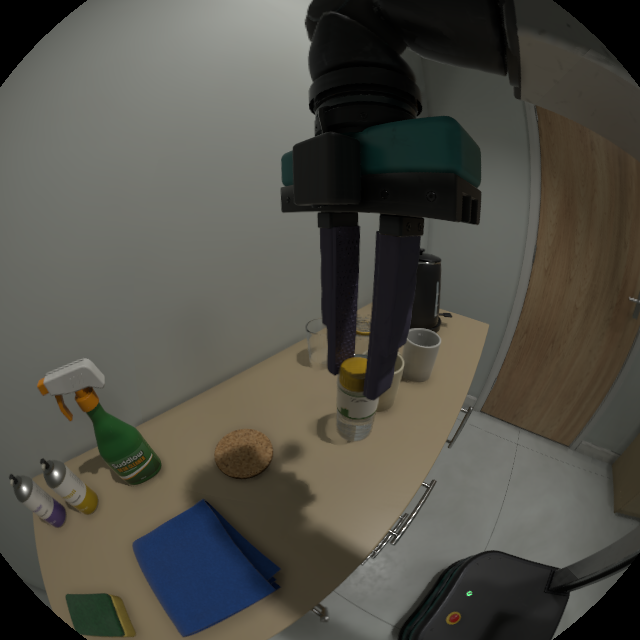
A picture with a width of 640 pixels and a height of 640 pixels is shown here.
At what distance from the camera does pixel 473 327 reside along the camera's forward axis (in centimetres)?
68.8

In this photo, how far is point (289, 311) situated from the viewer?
59.4 cm

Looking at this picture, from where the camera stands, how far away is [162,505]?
0.730 feet

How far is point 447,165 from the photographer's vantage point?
0.070 metres

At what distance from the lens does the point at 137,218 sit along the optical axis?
0.276 metres

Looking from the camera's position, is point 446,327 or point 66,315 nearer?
point 66,315

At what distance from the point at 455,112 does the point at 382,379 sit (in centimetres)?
143.7

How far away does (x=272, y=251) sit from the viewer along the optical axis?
0.501 metres

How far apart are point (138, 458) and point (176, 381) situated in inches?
7.54

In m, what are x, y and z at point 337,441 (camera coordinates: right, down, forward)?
(0.029, 0.201, 0.360)

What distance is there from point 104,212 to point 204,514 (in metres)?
0.452

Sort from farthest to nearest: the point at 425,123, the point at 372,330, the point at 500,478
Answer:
the point at 500,478 → the point at 372,330 → the point at 425,123

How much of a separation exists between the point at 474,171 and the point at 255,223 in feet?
1.437

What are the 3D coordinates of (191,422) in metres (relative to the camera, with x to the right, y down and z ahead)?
(-0.247, 0.197, 0.383)

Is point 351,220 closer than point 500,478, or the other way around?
point 351,220

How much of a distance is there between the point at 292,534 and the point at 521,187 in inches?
56.89

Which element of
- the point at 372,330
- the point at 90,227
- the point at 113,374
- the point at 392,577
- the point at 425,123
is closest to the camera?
the point at 425,123

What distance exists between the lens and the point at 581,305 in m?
0.667

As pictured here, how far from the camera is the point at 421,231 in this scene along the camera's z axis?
0.400 feet

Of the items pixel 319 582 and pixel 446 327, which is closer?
pixel 319 582

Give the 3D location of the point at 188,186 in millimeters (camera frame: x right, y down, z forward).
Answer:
(-225, -229, 321)

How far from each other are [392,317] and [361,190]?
0.072m

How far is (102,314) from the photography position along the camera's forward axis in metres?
0.273
